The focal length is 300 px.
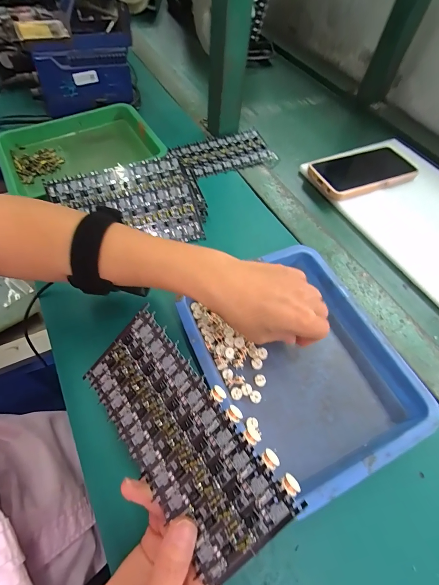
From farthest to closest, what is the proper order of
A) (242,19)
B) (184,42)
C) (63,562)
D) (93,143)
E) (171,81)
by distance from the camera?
(184,42) → (171,81) → (93,143) → (242,19) → (63,562)

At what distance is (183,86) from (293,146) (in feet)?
0.781

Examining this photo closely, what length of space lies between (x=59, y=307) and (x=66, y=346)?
49 millimetres

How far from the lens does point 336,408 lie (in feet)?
0.892

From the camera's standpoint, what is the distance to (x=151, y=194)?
0.367 m

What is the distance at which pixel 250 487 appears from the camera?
16.7 centimetres

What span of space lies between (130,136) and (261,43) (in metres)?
0.478

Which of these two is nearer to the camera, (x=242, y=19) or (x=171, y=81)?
(x=242, y=19)

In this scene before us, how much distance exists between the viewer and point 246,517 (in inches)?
6.47

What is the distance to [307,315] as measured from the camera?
0.228m

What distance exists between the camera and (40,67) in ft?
1.552

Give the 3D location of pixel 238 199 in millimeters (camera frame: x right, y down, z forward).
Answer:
(28, -138, 448)

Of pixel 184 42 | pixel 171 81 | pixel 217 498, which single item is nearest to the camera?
pixel 217 498

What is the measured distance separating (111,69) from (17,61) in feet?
0.633

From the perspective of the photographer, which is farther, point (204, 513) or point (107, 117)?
point (107, 117)

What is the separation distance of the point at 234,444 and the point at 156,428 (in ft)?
0.188

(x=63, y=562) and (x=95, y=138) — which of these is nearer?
(x=63, y=562)

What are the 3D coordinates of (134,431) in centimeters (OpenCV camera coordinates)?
(-6.0, 9.8, 20.9)

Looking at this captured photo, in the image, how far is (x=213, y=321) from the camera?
11.77 inches

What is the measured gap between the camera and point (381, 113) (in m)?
0.616

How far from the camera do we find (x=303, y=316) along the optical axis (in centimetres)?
22.6

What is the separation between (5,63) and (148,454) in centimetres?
70.7

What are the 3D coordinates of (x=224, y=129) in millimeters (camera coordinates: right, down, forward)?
(8, -273, 506)
